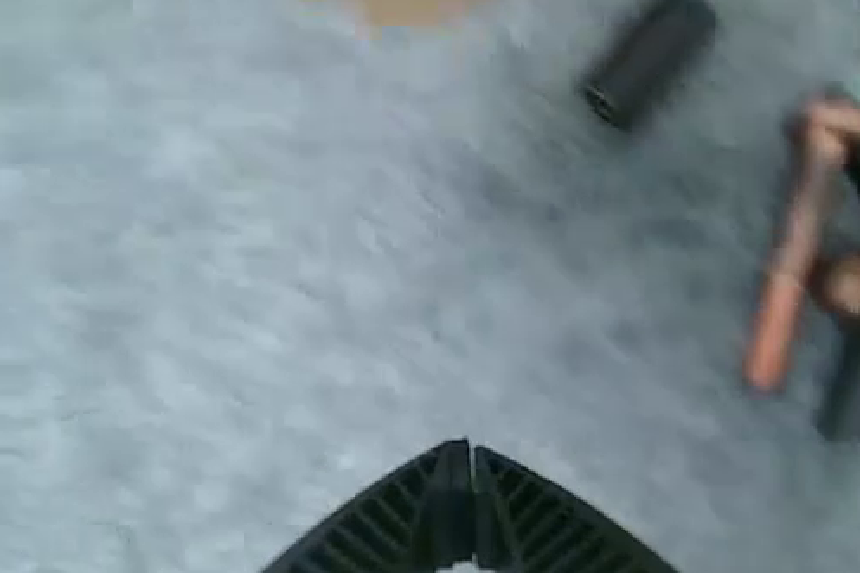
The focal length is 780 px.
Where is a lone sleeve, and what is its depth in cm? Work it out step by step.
Position in the image: (653, 52)
Endpoints: (619, 29), (679, 78)
Size in pixels = √((679 - 619)² + (78 - 29)²) = 77 px
Actual size ≈ 1.9 cm
Depth = focal length · actual size / size in pixels = 780 · 1.9 / 77 = 19.2 cm
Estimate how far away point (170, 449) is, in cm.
22.0
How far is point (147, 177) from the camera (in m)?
0.219
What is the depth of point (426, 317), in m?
0.213
